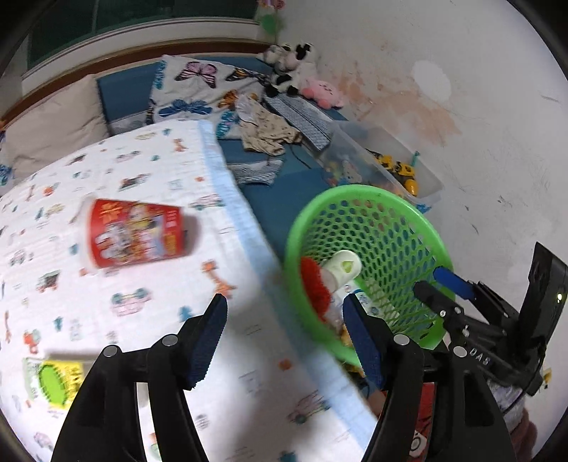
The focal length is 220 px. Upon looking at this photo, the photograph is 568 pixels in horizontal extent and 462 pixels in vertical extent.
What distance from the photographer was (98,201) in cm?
16.2

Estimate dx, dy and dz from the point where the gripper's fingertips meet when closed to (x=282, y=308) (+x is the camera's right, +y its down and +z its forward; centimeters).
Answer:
(-0.1, 3.9, 10.3)

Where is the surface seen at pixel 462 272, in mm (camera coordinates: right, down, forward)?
(751, 128, 683)

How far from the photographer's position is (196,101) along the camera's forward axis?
0.820 m

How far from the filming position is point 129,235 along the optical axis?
0.175 m

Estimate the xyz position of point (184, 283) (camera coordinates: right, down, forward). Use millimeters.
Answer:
(-109, 45, 222)

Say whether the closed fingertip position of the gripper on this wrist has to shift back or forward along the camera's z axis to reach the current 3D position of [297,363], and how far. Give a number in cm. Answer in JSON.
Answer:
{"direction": "forward", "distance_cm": 7.1}

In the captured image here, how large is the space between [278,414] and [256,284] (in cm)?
14.7

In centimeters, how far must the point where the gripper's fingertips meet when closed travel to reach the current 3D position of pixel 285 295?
11.4

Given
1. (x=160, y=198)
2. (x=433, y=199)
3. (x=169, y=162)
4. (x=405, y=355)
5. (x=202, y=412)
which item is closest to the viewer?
(x=405, y=355)

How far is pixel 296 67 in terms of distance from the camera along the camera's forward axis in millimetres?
888

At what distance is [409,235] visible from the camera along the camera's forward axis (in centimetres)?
34.1

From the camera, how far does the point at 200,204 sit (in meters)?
0.288

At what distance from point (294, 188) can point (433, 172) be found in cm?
57.6

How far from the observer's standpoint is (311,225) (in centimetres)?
30.5

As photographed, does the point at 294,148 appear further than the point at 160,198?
Yes

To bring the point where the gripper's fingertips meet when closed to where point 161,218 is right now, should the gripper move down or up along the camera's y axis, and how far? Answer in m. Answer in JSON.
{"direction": "up", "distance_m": 0.058}

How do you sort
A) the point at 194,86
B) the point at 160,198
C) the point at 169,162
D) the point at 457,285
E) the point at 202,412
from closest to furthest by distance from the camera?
the point at 202,412
the point at 457,285
the point at 160,198
the point at 169,162
the point at 194,86

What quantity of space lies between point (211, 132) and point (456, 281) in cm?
48.9

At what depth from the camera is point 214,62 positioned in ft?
2.546

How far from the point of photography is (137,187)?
279 mm

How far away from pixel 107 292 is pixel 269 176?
0.683m

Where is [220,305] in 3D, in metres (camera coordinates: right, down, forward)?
(-0.032, 0.033, 0.106)

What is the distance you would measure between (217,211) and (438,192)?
74.0 centimetres

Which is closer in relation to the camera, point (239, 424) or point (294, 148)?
point (239, 424)

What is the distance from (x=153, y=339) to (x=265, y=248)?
6.67 inches

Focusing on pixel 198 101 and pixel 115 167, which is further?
pixel 198 101
